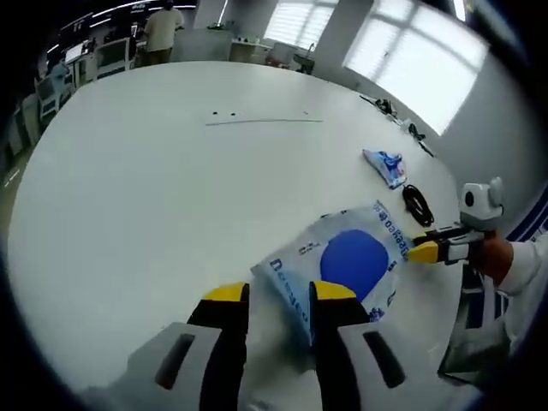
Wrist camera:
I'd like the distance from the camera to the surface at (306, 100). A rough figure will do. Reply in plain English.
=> The z-distance from the camera to the surface at (306, 100) is 49 centimeters.
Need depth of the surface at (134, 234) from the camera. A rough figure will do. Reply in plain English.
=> From where the picture was taken, the surface at (134, 234) is about 13 centimeters away.
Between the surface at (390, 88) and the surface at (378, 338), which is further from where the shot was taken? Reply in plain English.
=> For the surface at (378, 338) versus the surface at (390, 88), the deeper object is the surface at (390, 88).
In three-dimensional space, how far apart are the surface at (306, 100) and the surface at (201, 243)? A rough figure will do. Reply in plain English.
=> distance from the surface at (306, 100) to the surface at (201, 243) is roughly 52 centimeters
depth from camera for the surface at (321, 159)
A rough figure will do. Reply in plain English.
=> The distance from the camera to the surface at (321, 159) is 29 centimeters.
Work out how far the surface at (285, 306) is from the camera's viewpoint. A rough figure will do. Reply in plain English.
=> Along the camera's viewing axis, the surface at (285, 306) is 14 centimeters out.
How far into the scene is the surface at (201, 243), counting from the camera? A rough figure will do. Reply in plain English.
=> The depth at the surface at (201, 243) is 15 centimeters.
